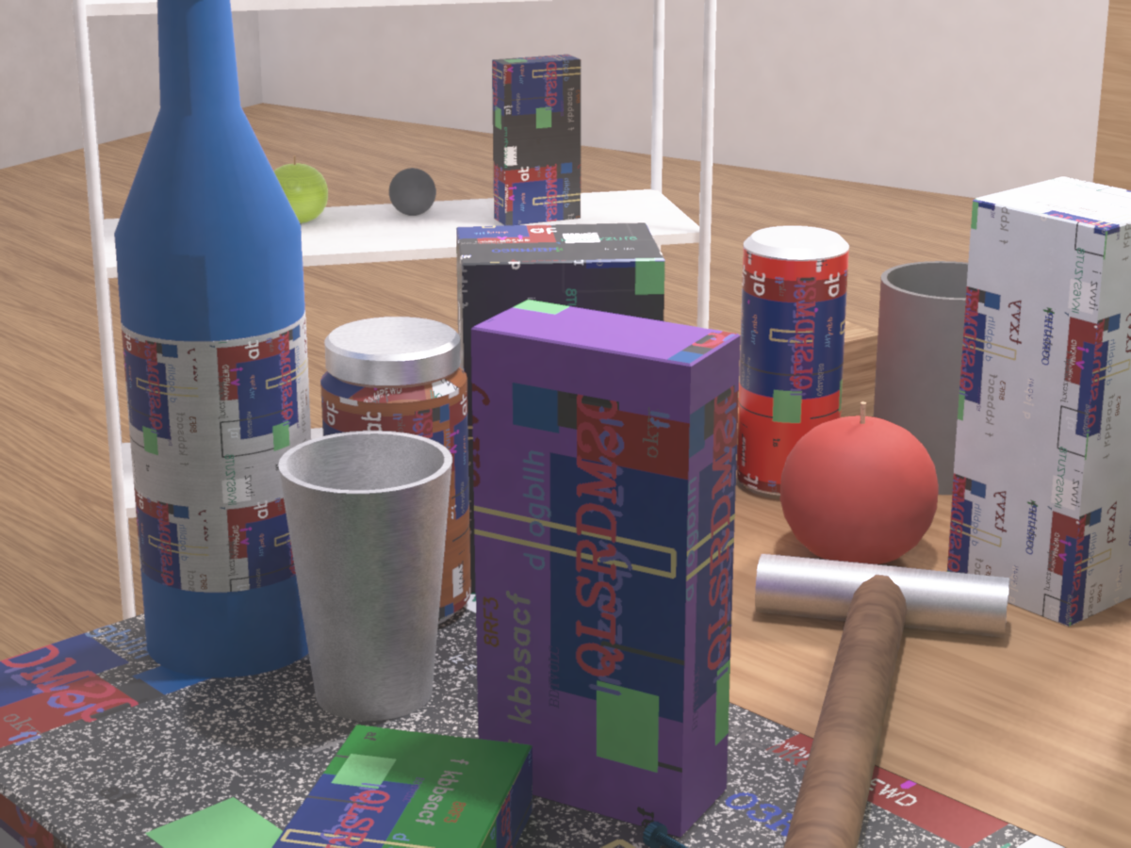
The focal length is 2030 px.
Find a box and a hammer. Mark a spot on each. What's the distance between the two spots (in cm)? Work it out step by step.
Box: at (606, 555), depth ≈ 72.2 cm
Hammer: at (864, 667), depth ≈ 81.7 cm
Offset in the image plane ≈ 11.7 cm
Depth offset = 81.7 − 72.2 = 9.5 cm
Straight-line distance = √(offset in the image plane² + depth offset²) = √(11.7² + 9.5²) = 15.1 cm
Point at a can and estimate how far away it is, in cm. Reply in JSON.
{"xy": [788, 346], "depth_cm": 101.9}
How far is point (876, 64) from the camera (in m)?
4.67
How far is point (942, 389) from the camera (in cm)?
103.9
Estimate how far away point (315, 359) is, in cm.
353.8
